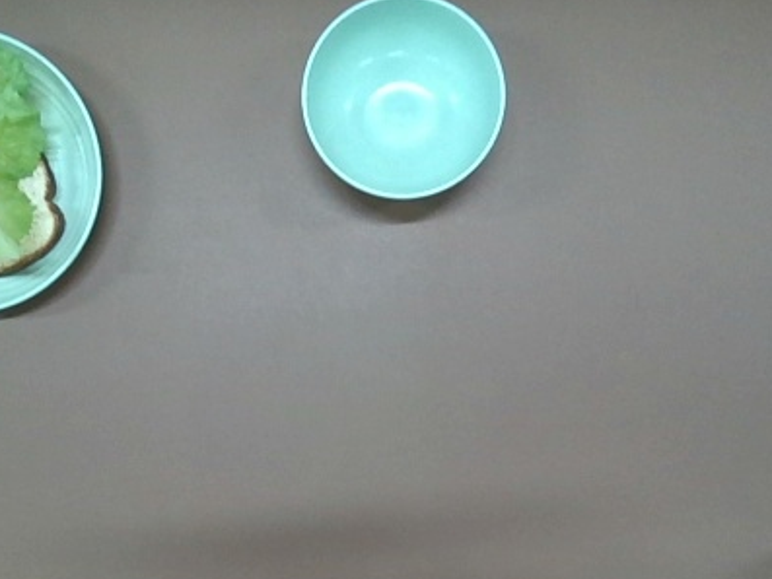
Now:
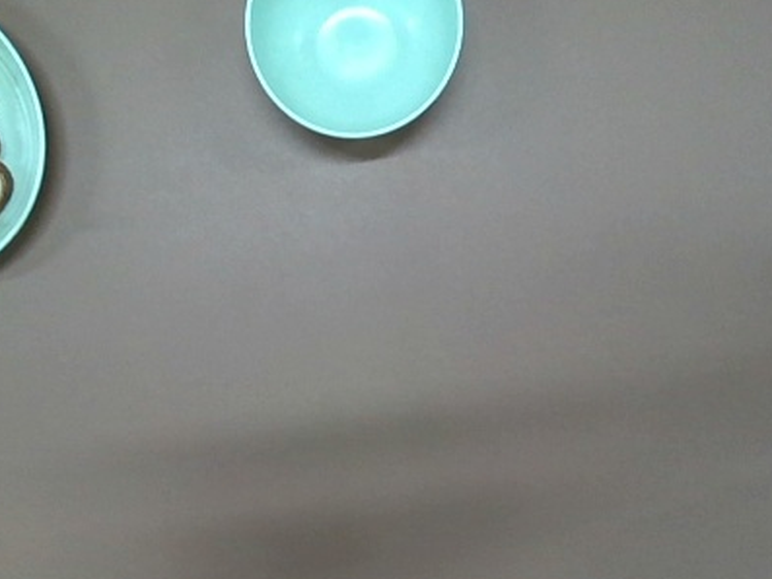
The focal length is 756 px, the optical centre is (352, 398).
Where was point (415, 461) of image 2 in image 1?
[436, 517]
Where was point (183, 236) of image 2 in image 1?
[224, 283]
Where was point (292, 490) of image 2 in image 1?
[313, 540]
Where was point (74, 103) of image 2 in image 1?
[131, 154]
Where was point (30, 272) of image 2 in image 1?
[72, 310]
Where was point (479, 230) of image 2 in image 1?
[509, 294]
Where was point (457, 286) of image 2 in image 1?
[486, 347]
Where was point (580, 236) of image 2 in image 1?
[605, 305]
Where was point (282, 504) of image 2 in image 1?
[302, 553]
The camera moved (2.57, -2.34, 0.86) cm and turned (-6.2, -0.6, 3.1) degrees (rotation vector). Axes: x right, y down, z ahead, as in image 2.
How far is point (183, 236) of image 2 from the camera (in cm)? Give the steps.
Match in image 1: (224, 283)
Lens distortion: small
Without the rotation = (224, 283) rotated by (6.2, 0.6, -3.1) degrees = (221, 205)
Disparity in x = 221 - 183 = 38 px
Pixels from centre = 221 - 352 = -131 px
Depth = (focal length * move right - pixels from centre * move ahead) / disparity = (756 * 2.57 - (-131) * 0.86) / 38 = (1942.92 - (-112.66)) / 38 = 2055.58 / 38 = 54.1 cm
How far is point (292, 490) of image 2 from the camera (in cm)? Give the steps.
Match in image 1: (313, 540)
Lens distortion: small
Without the rotation = (313, 540) rotated by (6.2, 0.6, -3.1) degrees = (327, 458)
Disparity in x = 327 - 292 = 35 px
Pixels from centre = 327 - 352 = -25 px
Depth = (focal length * move right - pixels from centre * move ahead) / disparity = (756 * 2.57 - (-25) * 0.86) / 35 = (1942.92 - (-21.5)) / 35 = 1964.42 / 35 = 56.1 cm
